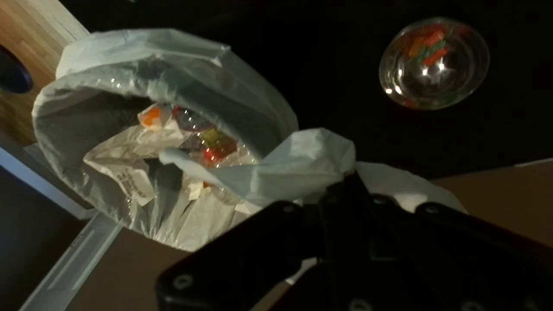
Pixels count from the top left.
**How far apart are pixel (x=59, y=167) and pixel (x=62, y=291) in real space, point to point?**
261.3 centimeters

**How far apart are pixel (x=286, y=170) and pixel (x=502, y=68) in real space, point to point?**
41.7 centimeters

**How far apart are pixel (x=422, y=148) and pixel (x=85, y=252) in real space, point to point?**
281.6 centimeters

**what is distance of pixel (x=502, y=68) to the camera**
42.2 centimeters

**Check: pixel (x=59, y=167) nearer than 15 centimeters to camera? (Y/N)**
N

